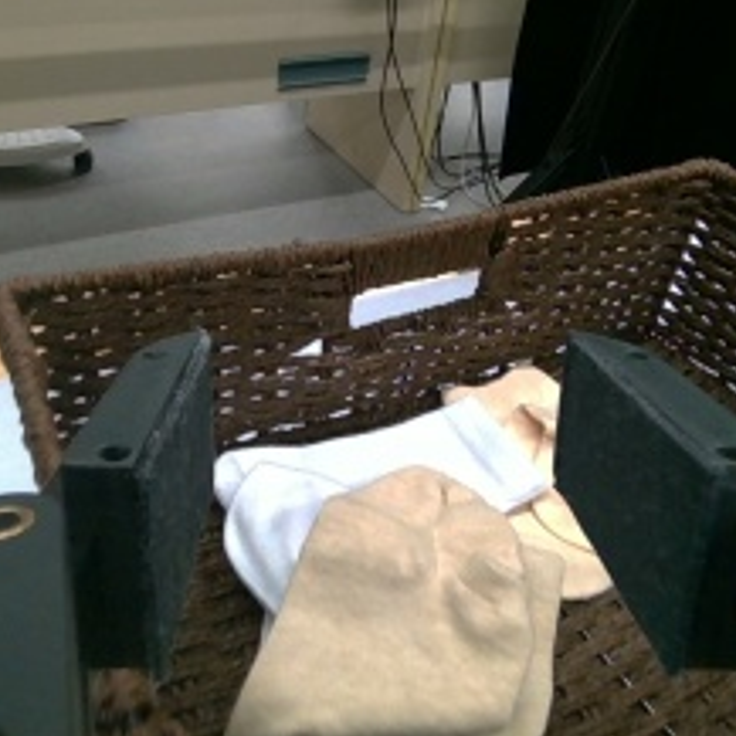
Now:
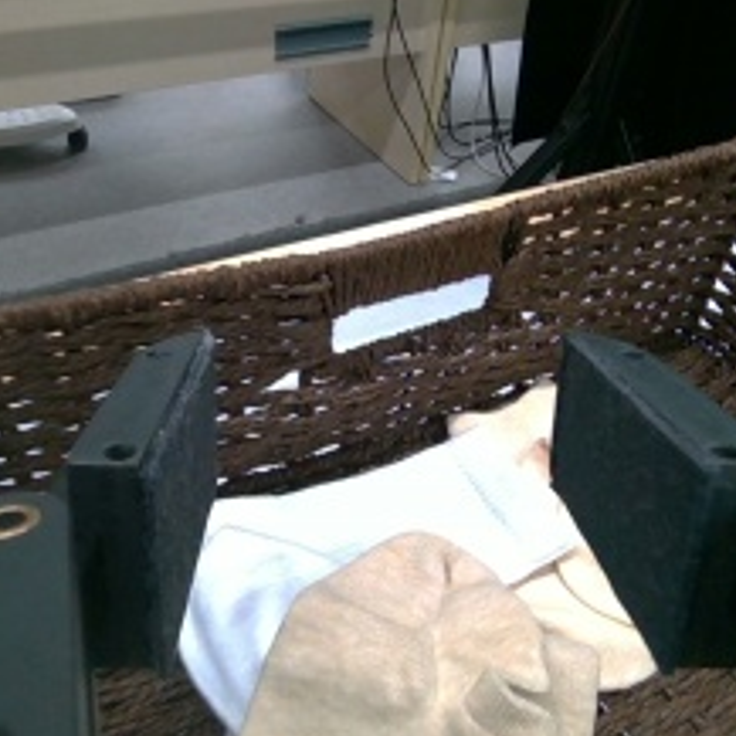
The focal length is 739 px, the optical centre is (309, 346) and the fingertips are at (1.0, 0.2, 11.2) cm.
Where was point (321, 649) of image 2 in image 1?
[347, 537]
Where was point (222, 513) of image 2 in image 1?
[255, 456]
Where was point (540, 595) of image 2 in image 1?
[519, 526]
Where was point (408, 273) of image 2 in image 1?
[413, 262]
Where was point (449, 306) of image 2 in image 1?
[445, 293]
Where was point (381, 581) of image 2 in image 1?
[391, 498]
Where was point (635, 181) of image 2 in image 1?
[600, 194]
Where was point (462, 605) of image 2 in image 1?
[456, 516]
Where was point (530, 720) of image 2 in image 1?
[508, 584]
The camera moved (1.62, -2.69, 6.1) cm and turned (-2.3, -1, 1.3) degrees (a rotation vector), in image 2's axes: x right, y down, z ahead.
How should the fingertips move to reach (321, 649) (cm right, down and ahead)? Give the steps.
In image 1: (347, 537)
Lens distortion: small
With the camera's turn undone = (347, 537) rotated by (2.3, 1, -1.3) degrees = (363, 505)
Disparity in y = 505 - 649 = -144 px
Pixels from centre = 505 - 346 = 159 px
Depth = (focal length * move down - pixels from centre * move ahead) / disparity = (739 * (-2.69) - 159 * 6.1) / (-144) = (-1987.91 - 969.9) / (-144) = -2957.81 / (-144) = 20.5 cm
Right of the camera = (x - centre x) * depth / focal length = (321 - 309) * 20.5 / 739 = 0.3 cm
Down from the camera = (y - centre y) * depth / focal length = (649 - 346) * 20.5 / 739 = 8.4 cm
Offset = (right, down, depth) - fingertips = (0.3, 8.4, 20.5) - (1.0, 0.2, 11.2) = (-0.7, 8.2, 9.3) cm
If I closed now, would that point be between the fingertips? no
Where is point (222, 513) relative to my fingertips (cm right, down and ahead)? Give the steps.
In image 1: (255, 456)
Lens distortion: small
With the camera's turn undone = (255, 456) rotated by (2.3, 1, -1.3) degrees = (270, 427)
Disparity in y = 427 - 513 = -86 px
Pixels from centre = 427 - 346 = 81 px
Depth = (focal length * move down - pixels from centre * move ahead) / disparity = (739 * (-2.69) - 81 * 6.1) / (-86) = (-1987.91 - 494.1) / (-86) = -2482.01 / (-86) = 28.9 cm
Right of the camera = (x - centre x) * depth / focal length = (222 - 309) * 28.9 / 739 = -3.4 cm
Down from the camera = (y - centre y) * depth / focal length = (513 - 346) * 28.9 / 739 = 6.5 cm
Offset = (right, down, depth) - fingertips = (-3.4, 6.5, 28.9) - (1.0, 0.2, 11.2) = (-4.4, 6.3, 17.7) cm
If I closed now, would that point be between the fingertips? no
